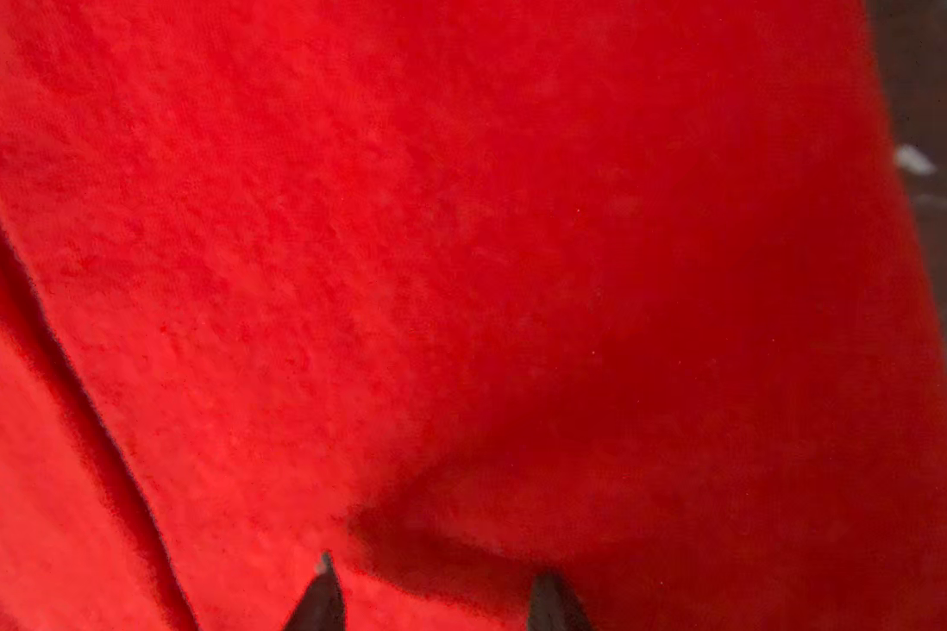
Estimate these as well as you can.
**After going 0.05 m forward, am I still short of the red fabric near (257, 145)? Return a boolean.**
False

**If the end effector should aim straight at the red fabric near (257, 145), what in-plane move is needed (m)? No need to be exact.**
0.02 to the left; 0.06 up

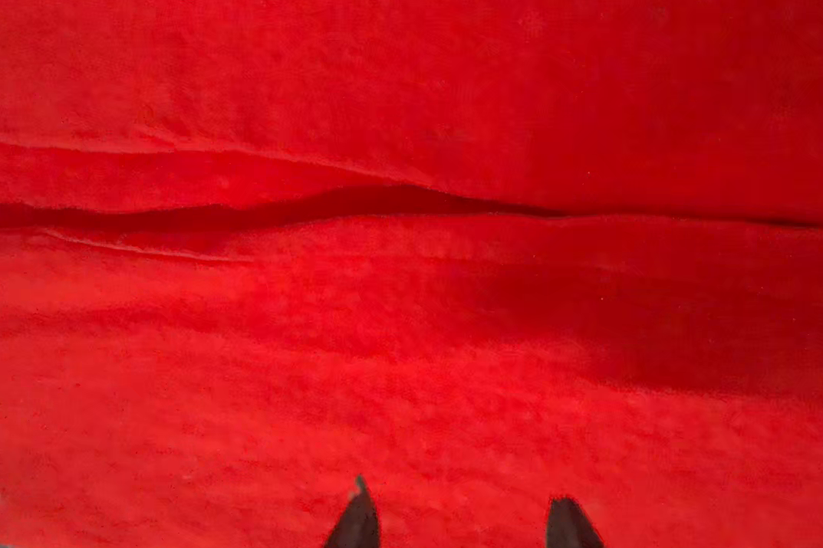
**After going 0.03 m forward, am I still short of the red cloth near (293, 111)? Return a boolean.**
True

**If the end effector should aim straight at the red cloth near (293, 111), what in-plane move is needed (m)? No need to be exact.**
0.04 to the left; 0.05 up

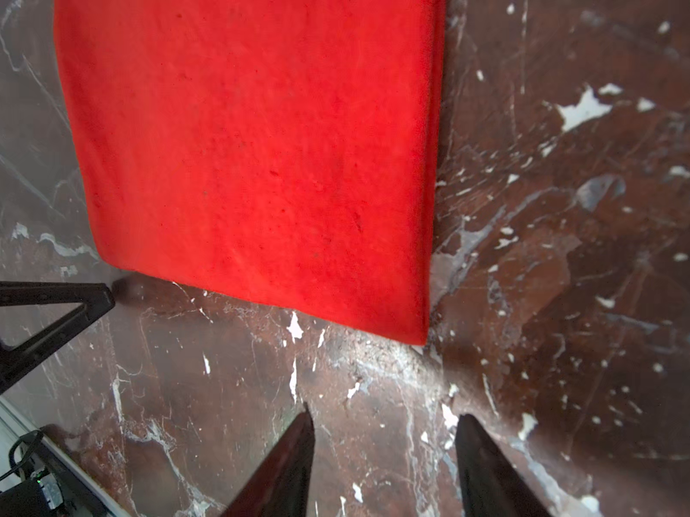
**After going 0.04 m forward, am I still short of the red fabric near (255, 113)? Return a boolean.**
True

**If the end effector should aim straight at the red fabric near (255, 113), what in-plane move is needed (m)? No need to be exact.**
0.05 to the left; 0.08 up

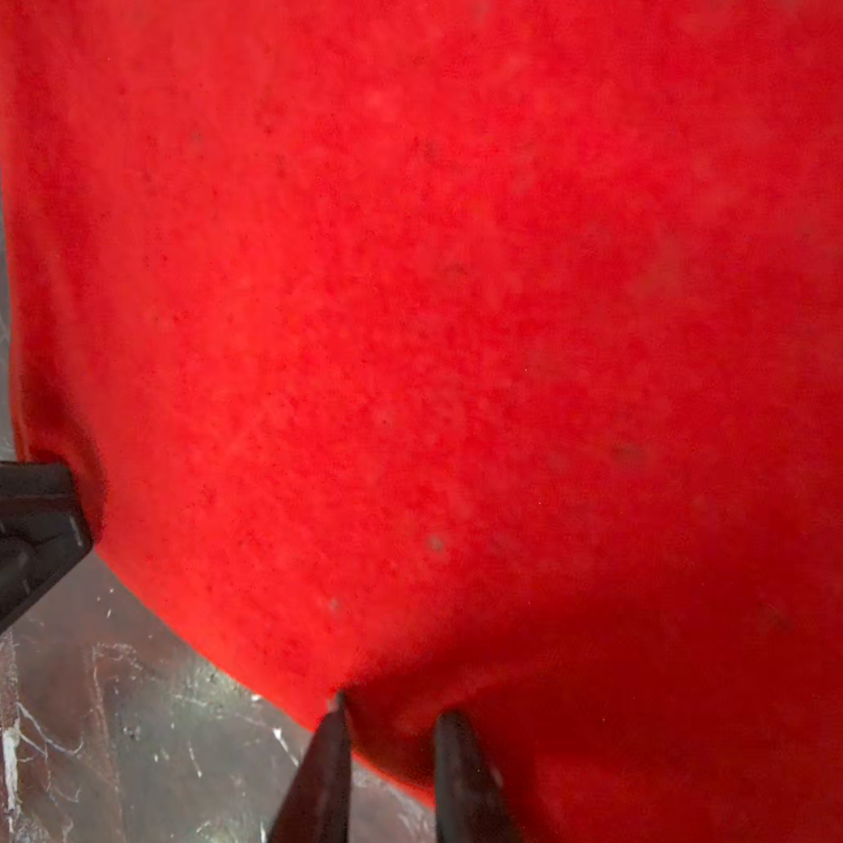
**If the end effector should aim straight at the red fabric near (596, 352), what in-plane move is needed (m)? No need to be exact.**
0.03 to the right; 0.06 up

